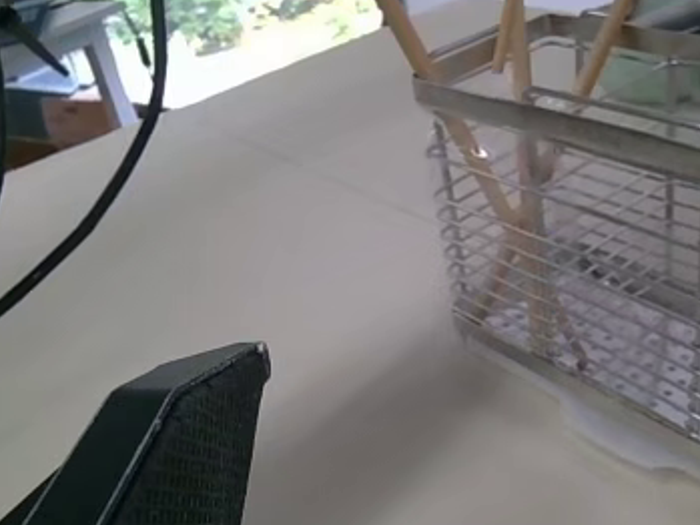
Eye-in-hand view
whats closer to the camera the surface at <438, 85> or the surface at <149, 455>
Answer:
The surface at <149, 455>
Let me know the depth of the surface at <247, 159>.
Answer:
Roughly 25.4 inches
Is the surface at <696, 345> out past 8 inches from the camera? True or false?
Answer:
True
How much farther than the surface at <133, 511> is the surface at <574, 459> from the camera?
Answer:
Roughly 9.7 inches
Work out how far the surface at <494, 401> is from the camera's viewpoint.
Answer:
Roughly 13.8 inches
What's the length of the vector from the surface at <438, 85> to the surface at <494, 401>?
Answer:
Roughly 5.5 inches
